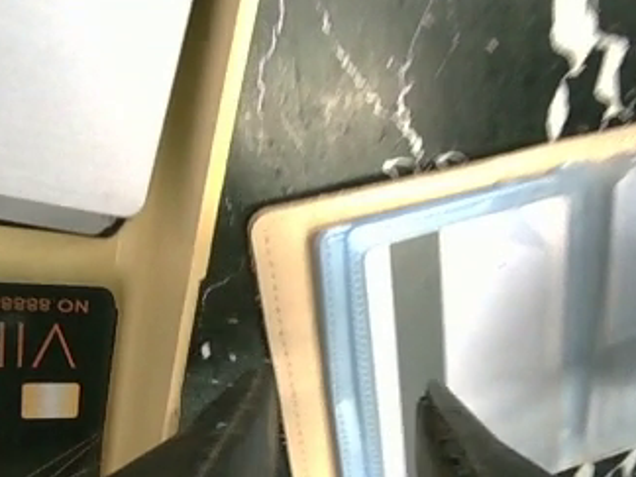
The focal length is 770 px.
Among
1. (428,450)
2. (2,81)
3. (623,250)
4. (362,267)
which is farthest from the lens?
(623,250)

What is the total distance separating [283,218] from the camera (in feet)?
0.542

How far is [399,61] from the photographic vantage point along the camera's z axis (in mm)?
165

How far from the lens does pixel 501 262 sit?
0.180 meters

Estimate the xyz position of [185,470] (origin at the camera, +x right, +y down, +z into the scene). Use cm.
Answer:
(-1.6, 2.9, 9.5)

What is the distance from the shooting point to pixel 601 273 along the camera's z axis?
0.192m

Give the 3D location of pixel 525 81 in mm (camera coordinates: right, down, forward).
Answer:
(47, -35, 176)

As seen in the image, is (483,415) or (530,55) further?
(483,415)

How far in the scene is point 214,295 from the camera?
0.171 m

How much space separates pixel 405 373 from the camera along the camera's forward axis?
0.598 ft

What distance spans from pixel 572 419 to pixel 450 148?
0.089m

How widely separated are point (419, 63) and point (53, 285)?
8.7 cm

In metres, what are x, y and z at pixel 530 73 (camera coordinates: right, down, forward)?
(0.048, -0.037, 0.176)

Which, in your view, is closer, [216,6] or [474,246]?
[216,6]

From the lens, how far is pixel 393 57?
0.164m

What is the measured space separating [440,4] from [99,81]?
0.259 feet

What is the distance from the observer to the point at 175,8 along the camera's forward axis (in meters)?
0.115

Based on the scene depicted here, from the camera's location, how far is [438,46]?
16.6cm

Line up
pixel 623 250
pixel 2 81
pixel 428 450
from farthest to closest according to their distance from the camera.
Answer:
pixel 623 250 → pixel 428 450 → pixel 2 81

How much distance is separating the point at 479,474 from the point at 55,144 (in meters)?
0.076

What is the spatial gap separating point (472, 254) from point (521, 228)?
0.014 metres

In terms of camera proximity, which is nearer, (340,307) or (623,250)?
(340,307)

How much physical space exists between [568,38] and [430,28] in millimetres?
35
